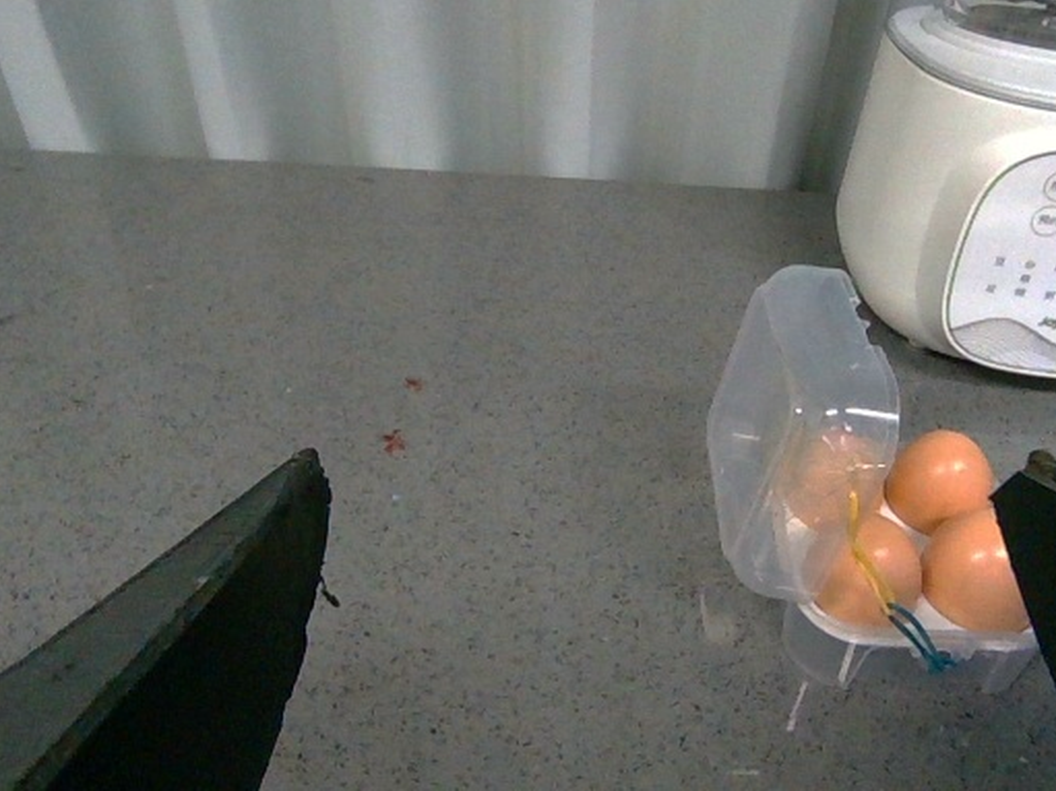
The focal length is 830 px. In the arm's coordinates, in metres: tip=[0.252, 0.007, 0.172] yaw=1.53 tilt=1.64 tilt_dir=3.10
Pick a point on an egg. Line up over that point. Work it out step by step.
Egg: at (943, 480)
Spot straight below the gripper: below the image
Offset right in the image ~ 0.138 m
Offset up in the image ~ 0.186 m
Image right, in the arm's axes = (cos(yaw), sin(yaw)) = (cos(1.53), sin(1.53)) = (0.041, 0.999)
Image up, in the arm's axes = (-sin(yaw), cos(yaw)) = (-0.999, 0.041)
Move = offset right * image right + offset up * image up = 0.138 * (0.041, 0.999) + 0.186 * (-0.999, 0.041) = (-0.180, 0.145) m
New position = tip + move = (0.252, 0.007) + (-0.180, 0.145) = (0.072, 0.152) m
Length of the move = sqrt((-0.180)**2 + 0.145**2) = 0.231 m
Lined up before moving (within 0.02 m)? 0.231 >= 0.02, so no
